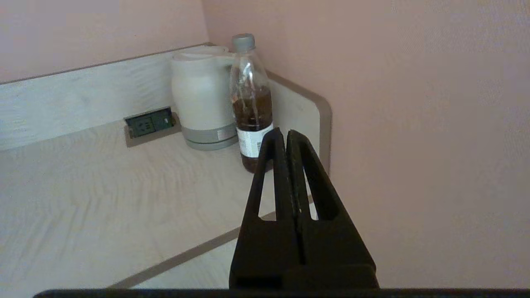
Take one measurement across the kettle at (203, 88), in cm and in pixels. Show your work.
Actual span ≈ 20.3 cm
Edge pixels: (201, 46), (206, 150)
Span in the image = √((206 - 201)² + (150 - 46)²) = 104 px
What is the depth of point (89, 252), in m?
0.37
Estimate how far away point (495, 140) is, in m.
0.21
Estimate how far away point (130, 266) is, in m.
0.35
